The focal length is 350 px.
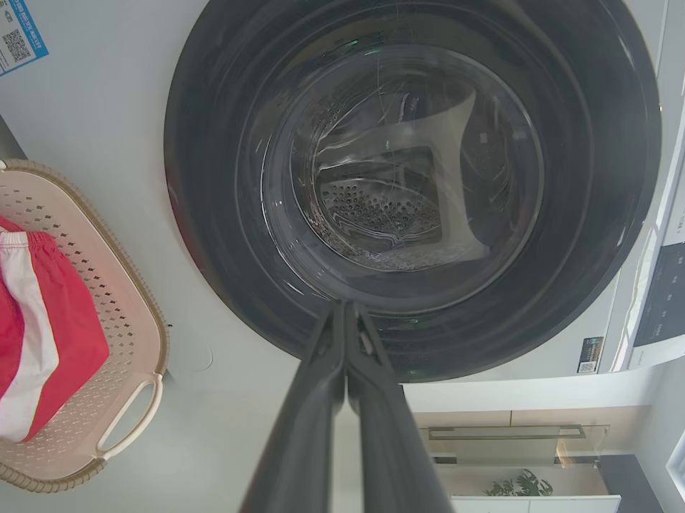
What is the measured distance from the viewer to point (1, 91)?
0.315m

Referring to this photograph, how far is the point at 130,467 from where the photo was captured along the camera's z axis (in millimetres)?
513

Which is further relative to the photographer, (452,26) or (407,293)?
(407,293)

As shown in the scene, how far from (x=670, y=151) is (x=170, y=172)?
1.350 ft

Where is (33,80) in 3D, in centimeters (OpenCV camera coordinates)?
(-28.8, -16.5, 30.7)

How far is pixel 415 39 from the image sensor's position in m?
0.282

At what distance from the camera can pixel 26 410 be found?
0.293 meters

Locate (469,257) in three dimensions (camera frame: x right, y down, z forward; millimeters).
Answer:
(135, 2, 378)

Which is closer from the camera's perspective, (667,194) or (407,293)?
(667,194)

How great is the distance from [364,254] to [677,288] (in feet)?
1.024

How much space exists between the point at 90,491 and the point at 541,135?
0.660 m

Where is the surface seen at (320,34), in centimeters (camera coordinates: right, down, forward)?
(-1.8, -18.0, 27.8)

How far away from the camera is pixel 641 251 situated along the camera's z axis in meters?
0.313

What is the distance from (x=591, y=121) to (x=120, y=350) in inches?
19.59

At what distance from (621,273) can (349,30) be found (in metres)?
0.329

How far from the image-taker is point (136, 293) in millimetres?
379

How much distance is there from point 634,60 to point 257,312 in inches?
15.16

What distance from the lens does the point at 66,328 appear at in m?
0.341

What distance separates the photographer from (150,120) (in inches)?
12.52

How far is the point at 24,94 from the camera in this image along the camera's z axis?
0.314 m

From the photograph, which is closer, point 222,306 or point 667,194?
point 667,194
